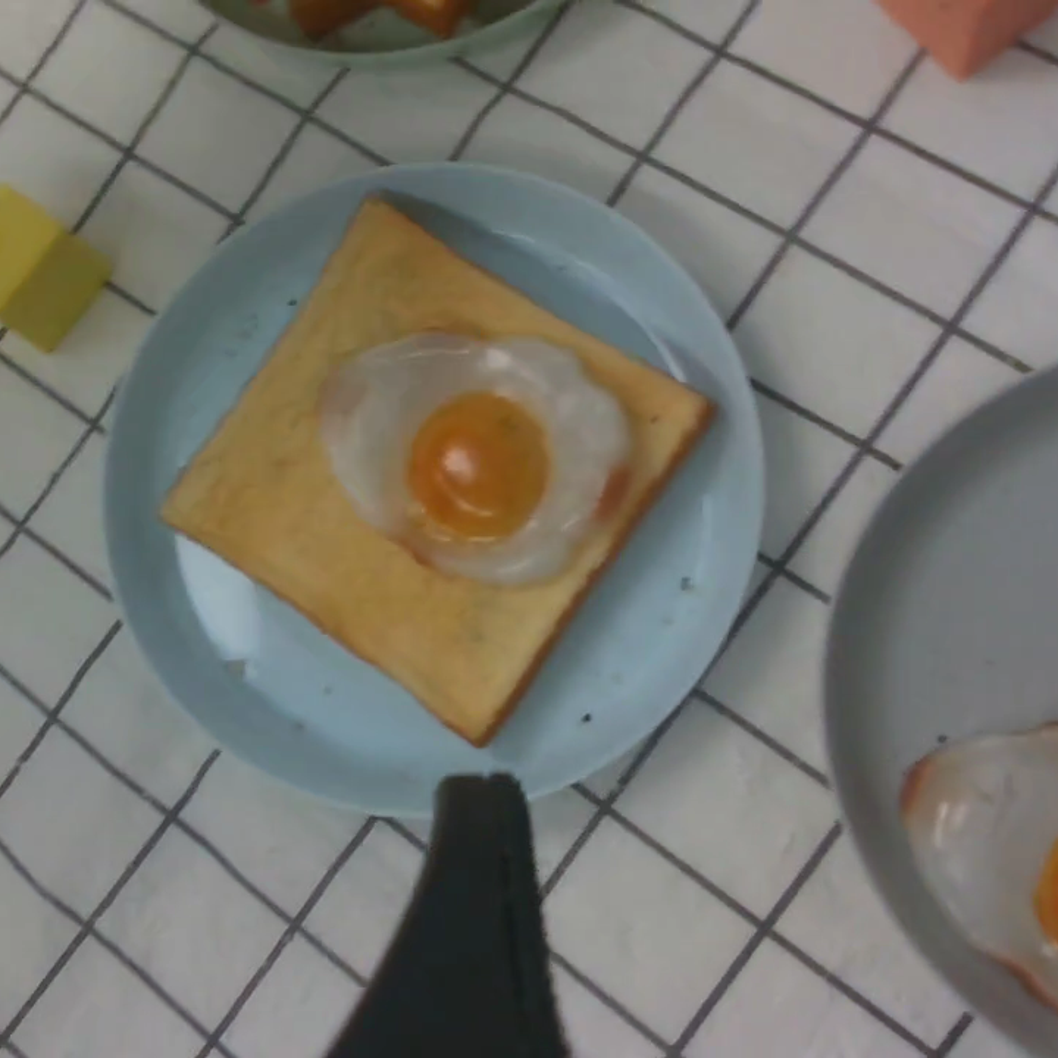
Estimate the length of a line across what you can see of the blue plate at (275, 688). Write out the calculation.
Physical size ≈ 18.4 cm
Edge pixels: (107, 542), (759, 432)
Size in pixels = √((759 − 107)² + (542 − 432)²) = 661 px
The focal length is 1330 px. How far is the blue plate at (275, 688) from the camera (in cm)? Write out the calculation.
Distance from the camera = focal length × physical size / size in pixels = 1330 × 18.4 / 661 = 37.0 cm
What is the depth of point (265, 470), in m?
0.382
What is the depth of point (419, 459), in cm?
36.5
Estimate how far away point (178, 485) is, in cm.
38.8
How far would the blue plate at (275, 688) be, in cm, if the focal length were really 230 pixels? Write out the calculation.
Distance from the camera = focal length × physical size / size in pixels = 230 × 18.4 / 661 = 6.4 cm
